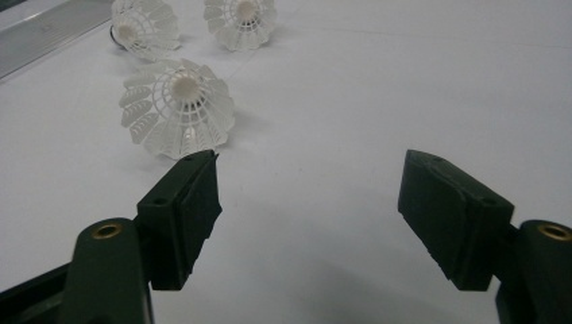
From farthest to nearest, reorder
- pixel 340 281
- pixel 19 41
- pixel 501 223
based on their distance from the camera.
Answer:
1. pixel 19 41
2. pixel 340 281
3. pixel 501 223

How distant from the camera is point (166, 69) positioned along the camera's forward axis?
0.17 meters

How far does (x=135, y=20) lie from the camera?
273 millimetres

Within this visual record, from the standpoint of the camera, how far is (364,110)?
0.645ft

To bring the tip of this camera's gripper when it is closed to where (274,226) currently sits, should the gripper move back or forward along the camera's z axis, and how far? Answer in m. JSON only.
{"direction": "forward", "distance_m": 0.034}

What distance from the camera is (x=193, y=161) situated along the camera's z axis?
0.286 ft

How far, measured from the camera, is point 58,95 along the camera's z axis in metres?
0.27

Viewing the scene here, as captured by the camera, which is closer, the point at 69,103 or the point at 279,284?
the point at 279,284

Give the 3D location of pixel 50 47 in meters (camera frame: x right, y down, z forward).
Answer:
(-0.278, -0.135, 0.345)

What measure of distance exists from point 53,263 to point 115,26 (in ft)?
0.72

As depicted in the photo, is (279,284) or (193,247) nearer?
(193,247)

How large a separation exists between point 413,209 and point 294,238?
0.06 meters

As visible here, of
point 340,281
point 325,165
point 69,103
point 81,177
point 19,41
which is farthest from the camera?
point 19,41

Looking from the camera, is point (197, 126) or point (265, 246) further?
point (197, 126)

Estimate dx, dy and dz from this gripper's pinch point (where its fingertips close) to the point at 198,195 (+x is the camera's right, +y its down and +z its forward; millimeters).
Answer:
(-32, 2, -35)

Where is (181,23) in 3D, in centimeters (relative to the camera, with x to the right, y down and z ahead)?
(-12.3, -16.3, 34.5)

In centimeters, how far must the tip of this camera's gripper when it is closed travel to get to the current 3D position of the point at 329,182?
5.0

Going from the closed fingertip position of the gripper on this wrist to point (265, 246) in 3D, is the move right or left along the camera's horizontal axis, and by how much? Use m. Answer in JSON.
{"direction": "left", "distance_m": 0.019}

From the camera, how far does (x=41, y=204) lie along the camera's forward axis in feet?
0.58

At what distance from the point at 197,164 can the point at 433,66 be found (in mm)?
207

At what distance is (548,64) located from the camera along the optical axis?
0.21 meters

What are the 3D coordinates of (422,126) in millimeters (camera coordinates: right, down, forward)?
(84, -22, 179)

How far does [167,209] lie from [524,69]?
0.25 metres

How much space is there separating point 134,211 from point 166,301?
6.0cm

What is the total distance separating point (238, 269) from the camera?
134mm

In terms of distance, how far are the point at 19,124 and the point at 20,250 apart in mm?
141

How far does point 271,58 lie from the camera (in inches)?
10.23
